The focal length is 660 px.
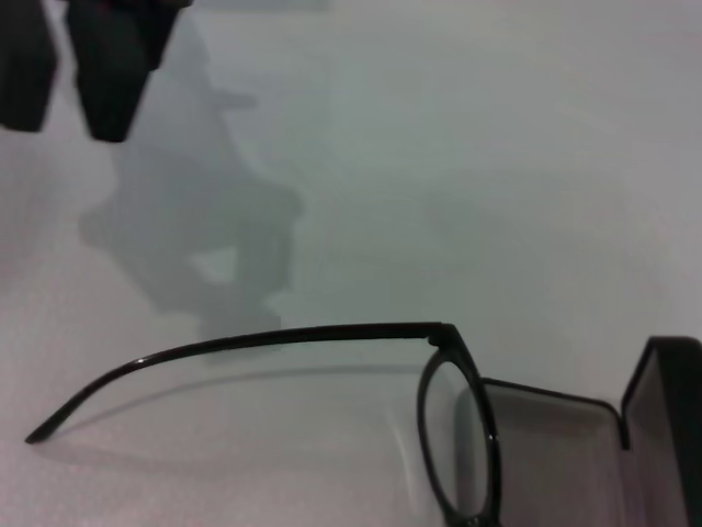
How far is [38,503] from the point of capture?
0.213m

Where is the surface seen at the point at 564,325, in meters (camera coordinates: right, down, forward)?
(0.096, 0.028, 0.312)

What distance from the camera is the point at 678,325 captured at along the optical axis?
13.07 inches

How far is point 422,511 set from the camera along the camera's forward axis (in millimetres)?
243

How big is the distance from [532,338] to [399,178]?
0.102 m

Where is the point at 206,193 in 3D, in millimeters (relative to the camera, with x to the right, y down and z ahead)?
(-68, -32, 297)

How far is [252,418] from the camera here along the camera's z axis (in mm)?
248

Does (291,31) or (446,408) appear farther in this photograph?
(291,31)

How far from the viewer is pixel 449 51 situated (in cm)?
40.0

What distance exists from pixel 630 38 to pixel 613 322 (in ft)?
0.807

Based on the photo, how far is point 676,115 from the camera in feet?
1.436

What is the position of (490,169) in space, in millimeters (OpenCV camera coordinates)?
(71, -51, 357)

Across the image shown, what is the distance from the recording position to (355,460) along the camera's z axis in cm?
25.0

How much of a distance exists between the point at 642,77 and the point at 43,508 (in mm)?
425

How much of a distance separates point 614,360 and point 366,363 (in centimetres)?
11.9

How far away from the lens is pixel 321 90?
350 mm

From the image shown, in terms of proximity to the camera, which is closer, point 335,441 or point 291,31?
point 335,441

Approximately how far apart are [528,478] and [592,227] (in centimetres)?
15.7

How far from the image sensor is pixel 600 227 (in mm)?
356

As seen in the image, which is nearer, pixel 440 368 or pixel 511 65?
pixel 440 368

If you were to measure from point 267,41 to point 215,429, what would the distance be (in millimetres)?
213
